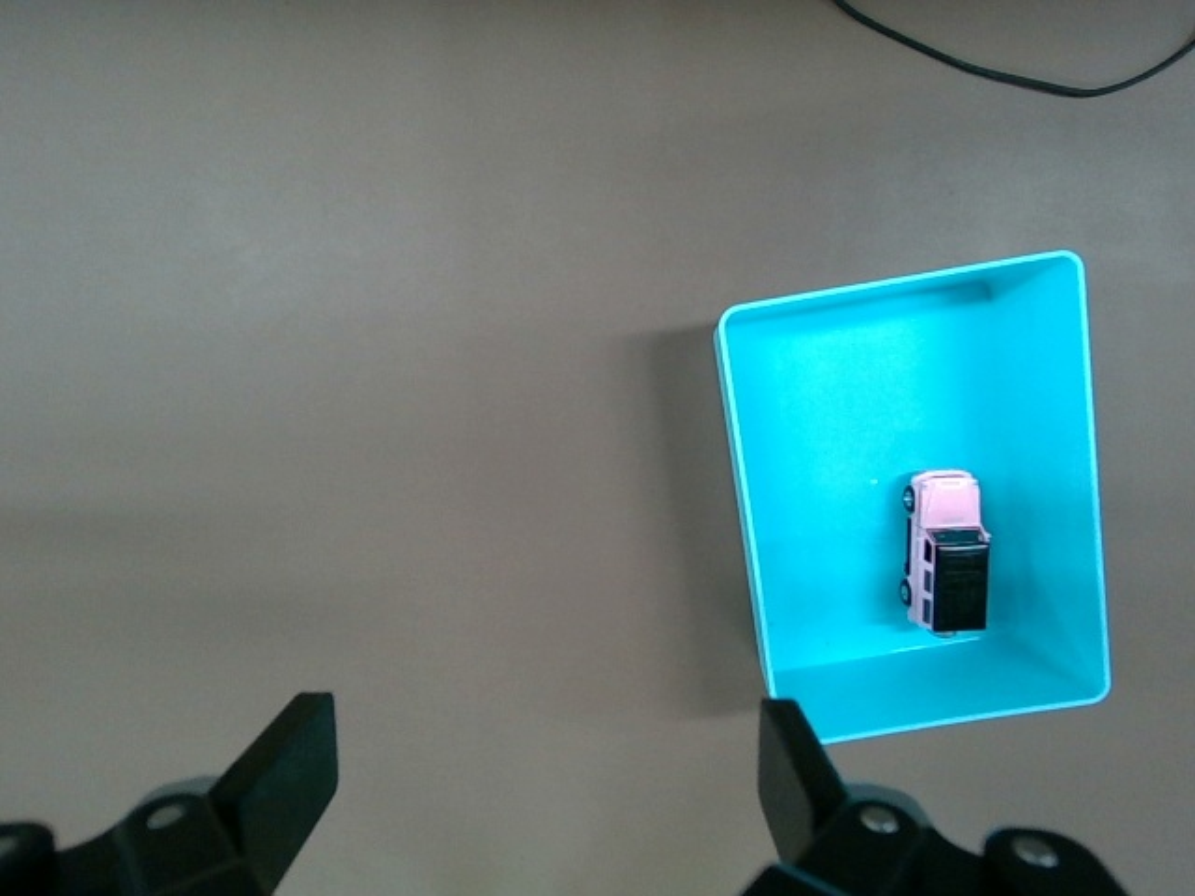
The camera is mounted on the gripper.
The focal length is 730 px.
<question>How big is the pink jeep toy along its longest side (centimetres)? A rough figure will do.</question>
<answer>12</answer>
<question>How far does the turquoise bin at (856, 387) sit from the pink jeep toy at (943, 587) (centimetres)? A rough figure will do.</question>
<answer>16</answer>
<question>What distance separates the pink jeep toy from the camera (centimetres)? A rough figure will do.</question>
<answer>52</answer>
<question>Quick one: is the pink jeep toy under 4cm wide?</question>
<answer>No</answer>
